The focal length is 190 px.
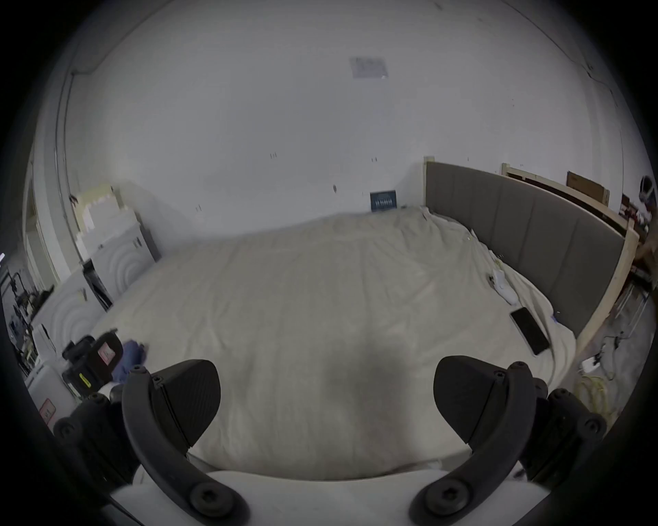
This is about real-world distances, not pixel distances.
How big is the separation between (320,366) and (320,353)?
34 mm

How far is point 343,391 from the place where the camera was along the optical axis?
0.331 m

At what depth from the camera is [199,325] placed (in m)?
0.518

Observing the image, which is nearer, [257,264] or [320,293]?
[320,293]

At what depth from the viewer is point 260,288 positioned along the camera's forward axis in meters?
0.651

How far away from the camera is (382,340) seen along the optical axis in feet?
1.367

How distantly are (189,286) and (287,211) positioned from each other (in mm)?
759

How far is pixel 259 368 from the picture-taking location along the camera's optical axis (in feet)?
1.287

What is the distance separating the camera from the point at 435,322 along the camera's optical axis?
0.422 metres

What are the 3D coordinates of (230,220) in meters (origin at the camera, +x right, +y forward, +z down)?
(-0.692, 1.238, -0.304)

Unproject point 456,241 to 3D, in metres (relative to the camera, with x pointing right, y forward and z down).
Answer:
(0.511, 0.673, -0.087)

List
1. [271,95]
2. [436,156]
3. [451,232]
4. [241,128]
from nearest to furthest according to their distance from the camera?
1. [451,232]
2. [271,95]
3. [241,128]
4. [436,156]

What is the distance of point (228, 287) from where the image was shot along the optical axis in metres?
0.682

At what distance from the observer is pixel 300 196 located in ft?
3.901

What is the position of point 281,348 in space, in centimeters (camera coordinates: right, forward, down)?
(-11.7, 43.5, 20.6)

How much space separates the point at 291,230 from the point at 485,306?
3.268 ft

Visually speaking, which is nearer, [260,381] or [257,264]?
[260,381]

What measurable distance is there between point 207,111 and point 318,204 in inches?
39.78

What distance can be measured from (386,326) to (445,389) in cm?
39.7

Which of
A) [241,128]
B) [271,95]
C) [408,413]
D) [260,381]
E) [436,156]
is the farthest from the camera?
[436,156]

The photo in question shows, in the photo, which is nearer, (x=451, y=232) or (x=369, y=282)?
(x=369, y=282)

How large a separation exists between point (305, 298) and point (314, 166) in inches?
34.22

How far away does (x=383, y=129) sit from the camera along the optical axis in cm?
98.4
